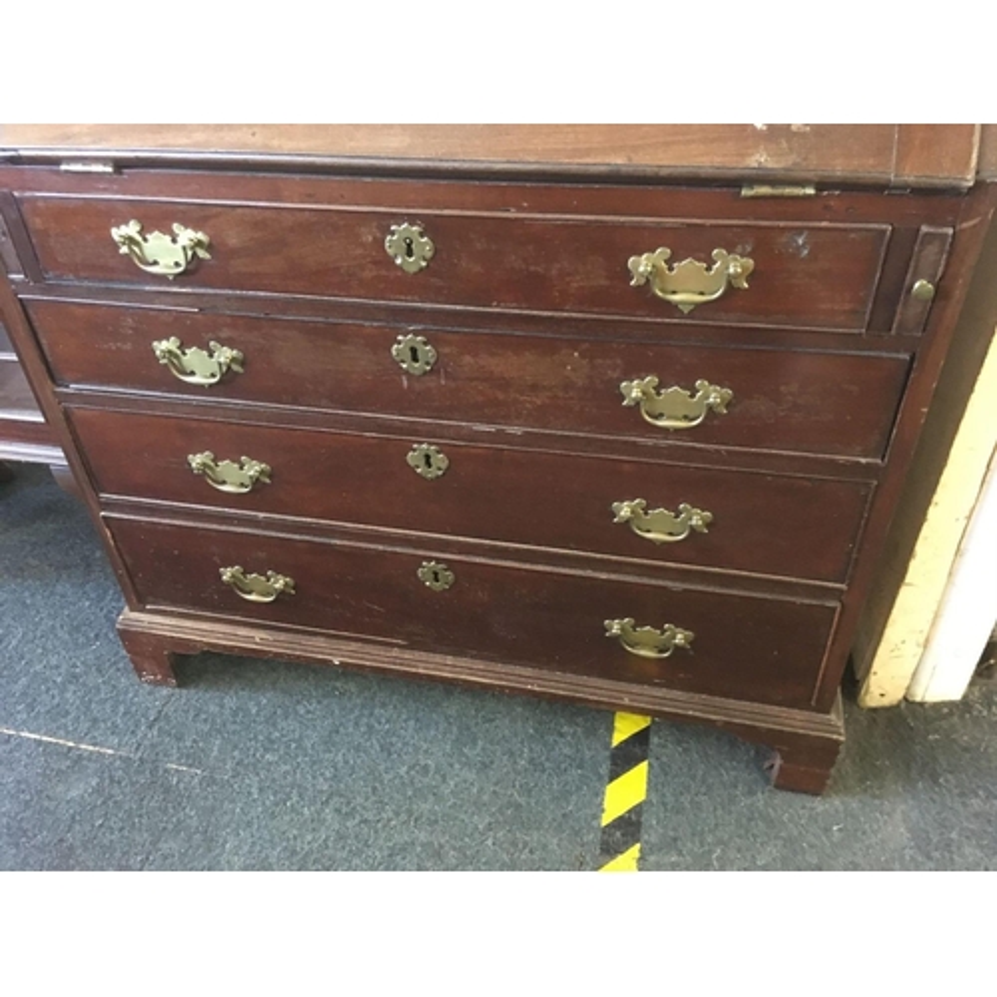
Operator: In this picture, how far from the camera is the top drawer located at 475,258? Answer in a sentence.
Robot: I'd estimate 1.34 m.
Operator: In three-dimensional space, how far apart are the top drawer located at 475,258 and the brass hinge located at 778,190? Answer in a sentence.
Robot: It's about 0.29 m.
Operator: how big is the brass drop handle located at 690,276 lengthwise
Tell me briefly.
Robot: About 0.10 m.
